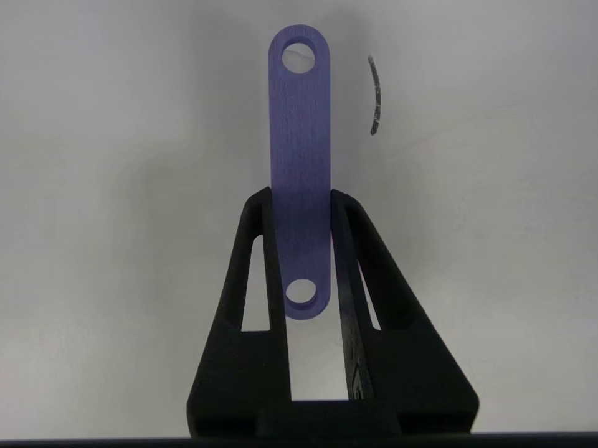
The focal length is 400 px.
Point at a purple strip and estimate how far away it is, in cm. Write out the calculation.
Location: (298, 89)
Opposite edges: (299, 25), (299, 319)
Apparent size = 319 - 25 = 294 px
True size: about 9.4 cm
Depth = focal length * true size / apparent size = 400 * 9.4 / 294 = 12.8 cm
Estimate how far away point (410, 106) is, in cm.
14.3
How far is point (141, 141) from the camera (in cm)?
14.6
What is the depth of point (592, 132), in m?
0.144
